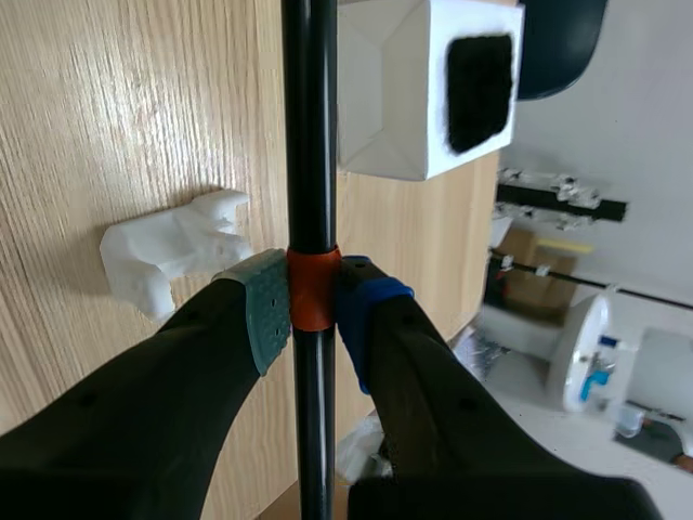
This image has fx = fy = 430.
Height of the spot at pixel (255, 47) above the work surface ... 0.0 centimetres.
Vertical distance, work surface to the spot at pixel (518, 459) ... 21.8 centimetres.
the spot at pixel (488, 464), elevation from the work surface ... 21.5 centimetres.
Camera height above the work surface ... 22.8 centimetres.
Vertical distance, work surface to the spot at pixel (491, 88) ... 8.1 centimetres.
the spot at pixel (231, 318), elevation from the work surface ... 16.3 centimetres.
